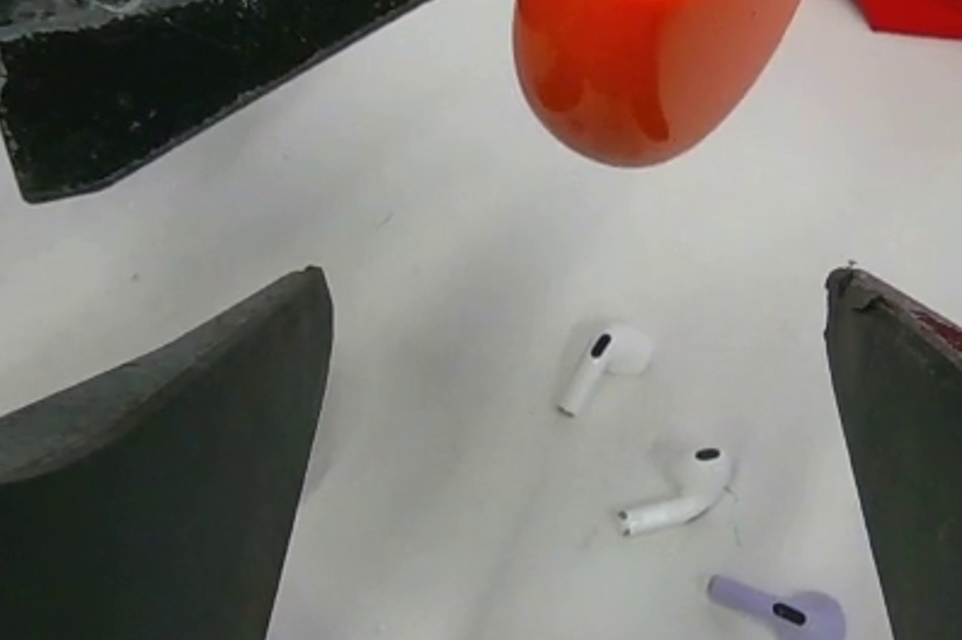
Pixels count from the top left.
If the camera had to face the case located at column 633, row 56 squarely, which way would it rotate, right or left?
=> Right.
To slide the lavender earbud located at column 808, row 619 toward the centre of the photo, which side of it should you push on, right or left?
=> Right.
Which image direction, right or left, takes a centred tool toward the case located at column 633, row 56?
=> Right.
